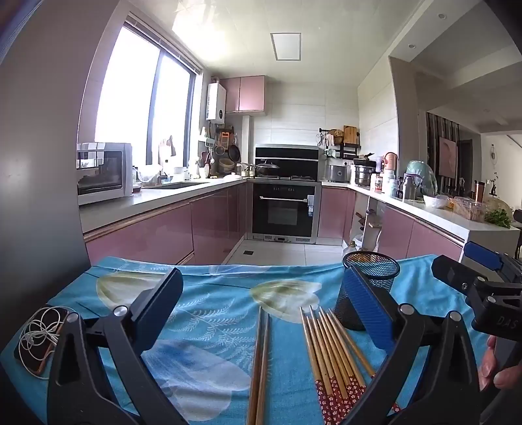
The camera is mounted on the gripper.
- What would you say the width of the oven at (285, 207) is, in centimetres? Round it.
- Roughly 90 centimetres.
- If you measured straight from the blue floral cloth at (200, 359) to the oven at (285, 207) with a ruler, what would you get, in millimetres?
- Straight line: 2386 millimetres.
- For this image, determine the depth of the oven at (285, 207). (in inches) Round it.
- Somewhere near 100 inches.
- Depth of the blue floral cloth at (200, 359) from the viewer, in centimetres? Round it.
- I'd estimate 19 centimetres.
